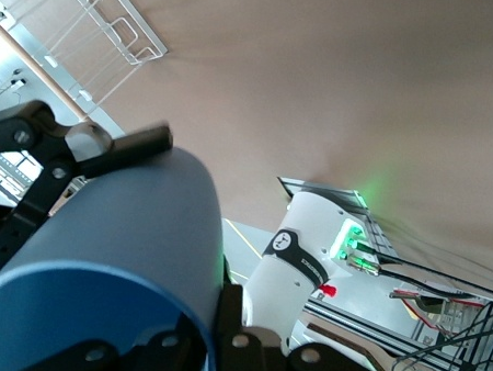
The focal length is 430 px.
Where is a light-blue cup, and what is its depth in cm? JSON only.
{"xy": [127, 259], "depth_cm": 12.3}
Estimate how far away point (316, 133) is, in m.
0.66
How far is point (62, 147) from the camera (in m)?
0.19
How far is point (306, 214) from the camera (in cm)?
76.8
